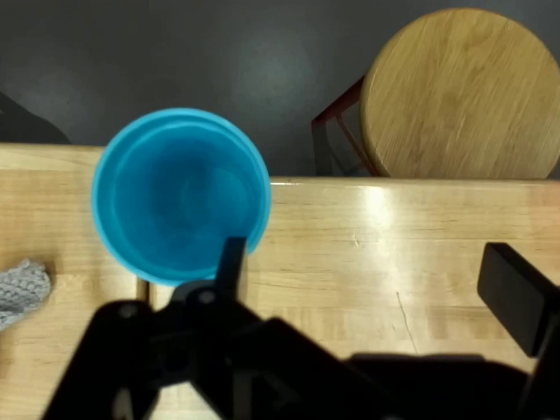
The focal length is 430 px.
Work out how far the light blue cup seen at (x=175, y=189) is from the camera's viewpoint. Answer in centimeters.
29 cm

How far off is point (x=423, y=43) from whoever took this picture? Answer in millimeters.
657 mm

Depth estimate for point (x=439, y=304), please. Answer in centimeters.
34 cm

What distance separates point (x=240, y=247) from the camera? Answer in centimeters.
14 cm

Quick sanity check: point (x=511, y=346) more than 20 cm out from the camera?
Yes

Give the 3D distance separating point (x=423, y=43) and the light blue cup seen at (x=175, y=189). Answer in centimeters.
53 cm

